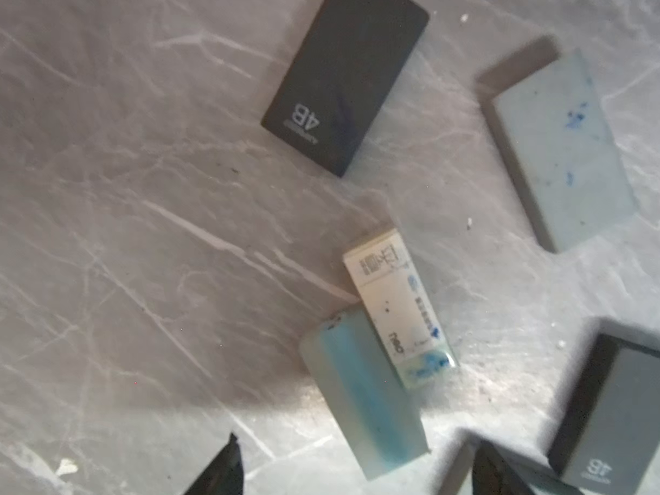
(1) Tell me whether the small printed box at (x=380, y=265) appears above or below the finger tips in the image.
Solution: The small printed box at (x=380, y=265) appears above the finger tips in the image.
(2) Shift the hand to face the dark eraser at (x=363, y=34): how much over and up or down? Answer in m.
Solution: Translate 0.001 m to the right and 0.093 m up.
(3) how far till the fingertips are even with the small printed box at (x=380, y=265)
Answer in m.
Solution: 0.025 m more.
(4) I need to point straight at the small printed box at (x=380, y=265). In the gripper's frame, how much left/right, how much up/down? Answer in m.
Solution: The sideways and vertical offset from the gripper's axis to the small printed box at (x=380, y=265) is 0.005 m to the right and 0.041 m up.
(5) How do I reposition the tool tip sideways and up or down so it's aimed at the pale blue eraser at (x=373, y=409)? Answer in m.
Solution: 0.004 m to the right and 0.004 m up should do it.
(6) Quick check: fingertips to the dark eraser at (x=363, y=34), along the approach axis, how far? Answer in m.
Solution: 0.043 m or so.
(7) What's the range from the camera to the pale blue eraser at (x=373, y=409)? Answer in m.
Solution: 0.105 m or so.
